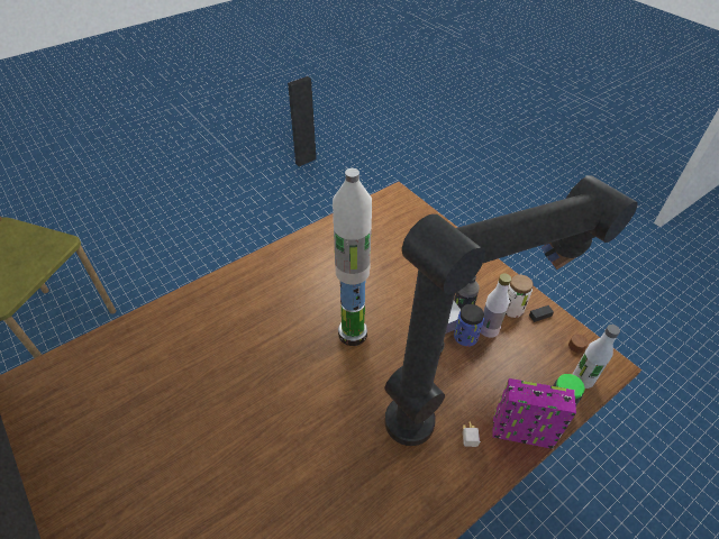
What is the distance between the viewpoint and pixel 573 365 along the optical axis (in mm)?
1481

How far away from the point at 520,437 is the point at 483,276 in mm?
561

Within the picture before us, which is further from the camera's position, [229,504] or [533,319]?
[533,319]

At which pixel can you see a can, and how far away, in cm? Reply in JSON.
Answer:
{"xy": [353, 321], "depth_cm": 144.1}

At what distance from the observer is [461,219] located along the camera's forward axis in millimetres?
2896

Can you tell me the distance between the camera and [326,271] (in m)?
1.716

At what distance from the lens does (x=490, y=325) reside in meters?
1.502

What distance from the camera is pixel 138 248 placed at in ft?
8.938

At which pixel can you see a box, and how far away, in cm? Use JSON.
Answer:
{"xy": [534, 413], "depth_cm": 121.4}

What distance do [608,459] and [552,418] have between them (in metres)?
0.995

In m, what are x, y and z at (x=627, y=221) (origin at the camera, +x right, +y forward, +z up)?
(0.547, 1.074, 0.098)

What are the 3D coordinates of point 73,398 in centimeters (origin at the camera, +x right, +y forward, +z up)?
(-76.2, 140.0, -34.3)

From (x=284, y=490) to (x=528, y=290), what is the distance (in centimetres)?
84.6

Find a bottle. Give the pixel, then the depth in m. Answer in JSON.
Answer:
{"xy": [597, 357], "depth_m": 1.332}

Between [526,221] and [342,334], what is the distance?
71.1cm

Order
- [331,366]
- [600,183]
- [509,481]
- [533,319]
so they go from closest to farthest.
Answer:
[600,183]
[509,481]
[331,366]
[533,319]

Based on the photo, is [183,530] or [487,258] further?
[183,530]

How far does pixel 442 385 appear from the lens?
4.705ft

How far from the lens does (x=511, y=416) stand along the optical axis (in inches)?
48.86

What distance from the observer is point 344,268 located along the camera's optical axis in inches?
50.13
